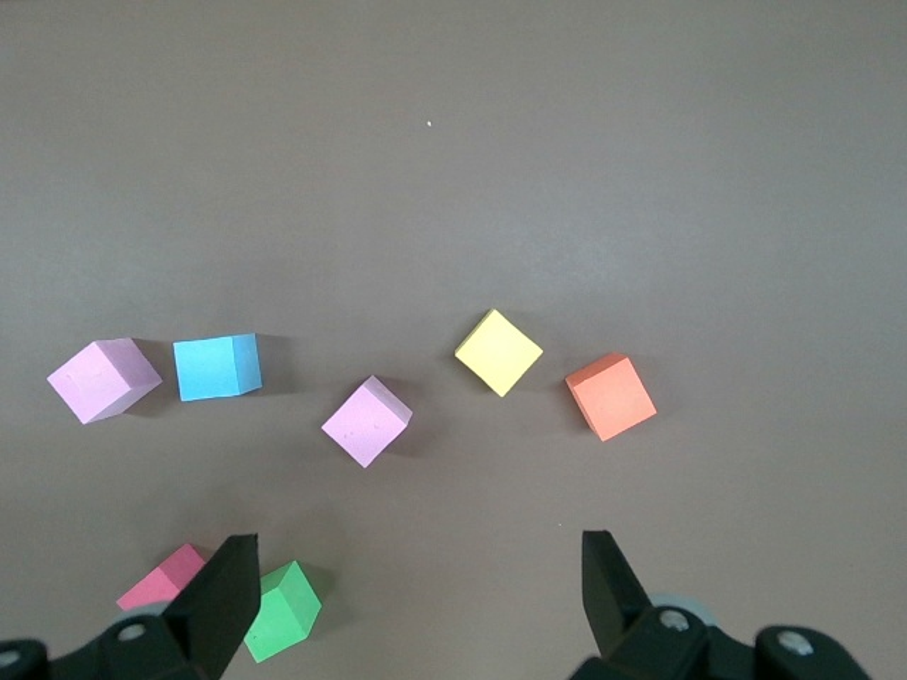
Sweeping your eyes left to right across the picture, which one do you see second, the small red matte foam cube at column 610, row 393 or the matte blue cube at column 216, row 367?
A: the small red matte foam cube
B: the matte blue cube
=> A
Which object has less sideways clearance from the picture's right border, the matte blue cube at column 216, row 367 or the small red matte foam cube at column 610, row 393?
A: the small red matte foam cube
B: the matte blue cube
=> A
